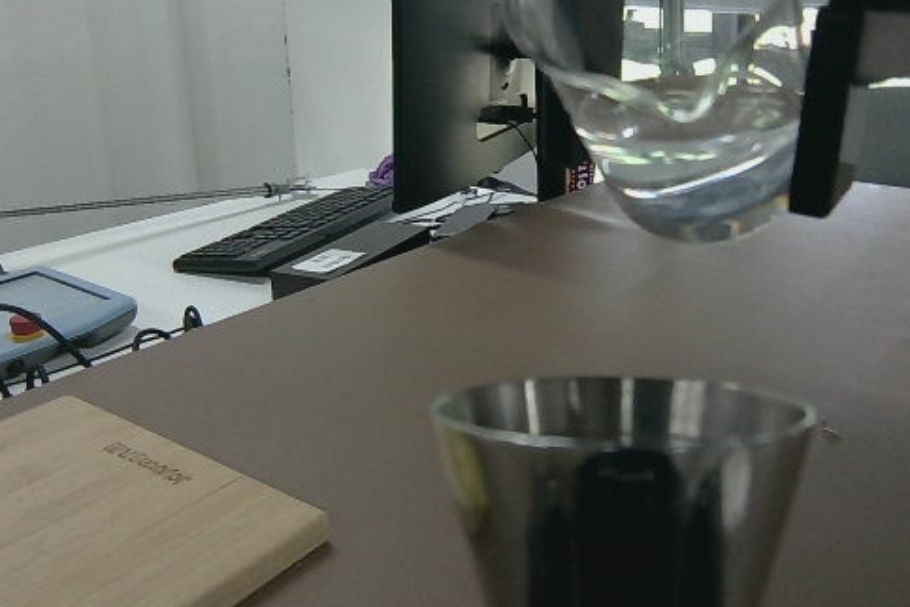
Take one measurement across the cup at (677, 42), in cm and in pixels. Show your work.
Actual span ≈ 4.9 cm
Endpoints: (516, 40), (804, 45)
Span in pixels = √((804 - 516)² + (45 - 40)²) = 288 px
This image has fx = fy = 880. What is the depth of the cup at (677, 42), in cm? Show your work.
Distance = focal length · actual span / span in pixels = 880 · 4.9 / 288 = 15.0 cm
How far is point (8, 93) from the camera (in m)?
2.401
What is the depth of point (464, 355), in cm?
67.8
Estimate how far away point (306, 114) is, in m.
2.417
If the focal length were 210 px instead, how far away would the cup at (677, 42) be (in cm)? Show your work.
Distance = focal length · actual span / span in pixels = 210 · 4.9 / 288 = 3.6 cm
